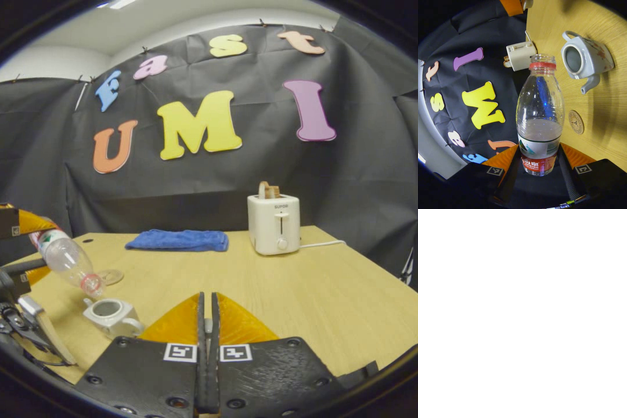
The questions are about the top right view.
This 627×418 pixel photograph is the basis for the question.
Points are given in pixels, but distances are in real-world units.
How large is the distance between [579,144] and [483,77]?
83.6 cm

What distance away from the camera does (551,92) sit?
89 millimetres

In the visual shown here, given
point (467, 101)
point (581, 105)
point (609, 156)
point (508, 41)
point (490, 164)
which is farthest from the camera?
point (467, 101)

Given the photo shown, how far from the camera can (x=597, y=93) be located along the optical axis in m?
0.132

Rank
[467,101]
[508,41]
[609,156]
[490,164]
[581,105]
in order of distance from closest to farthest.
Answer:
[490,164], [609,156], [581,105], [508,41], [467,101]

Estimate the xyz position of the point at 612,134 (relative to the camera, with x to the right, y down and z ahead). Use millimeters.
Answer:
(165, 66, 102)

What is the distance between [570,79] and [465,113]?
2.788 feet

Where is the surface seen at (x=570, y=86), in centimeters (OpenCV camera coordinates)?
(13.5, -5.9, 23.3)

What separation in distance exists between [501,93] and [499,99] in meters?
0.054

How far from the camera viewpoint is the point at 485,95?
71.9cm

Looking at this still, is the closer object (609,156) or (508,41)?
(609,156)

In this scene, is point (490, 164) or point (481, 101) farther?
point (481, 101)

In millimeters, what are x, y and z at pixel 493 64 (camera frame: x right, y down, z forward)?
(-261, -387, 708)

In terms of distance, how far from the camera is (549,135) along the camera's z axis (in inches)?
3.50

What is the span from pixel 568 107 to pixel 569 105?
1.2 centimetres

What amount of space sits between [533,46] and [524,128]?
0.483 m

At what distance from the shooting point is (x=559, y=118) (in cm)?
9.1

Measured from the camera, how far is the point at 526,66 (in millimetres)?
467

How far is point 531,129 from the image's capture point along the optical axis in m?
0.091

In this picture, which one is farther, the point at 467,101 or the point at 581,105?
the point at 467,101

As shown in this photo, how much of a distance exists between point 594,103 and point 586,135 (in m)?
0.126

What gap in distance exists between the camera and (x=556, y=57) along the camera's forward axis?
244 mm

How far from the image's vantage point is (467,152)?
74.7 cm
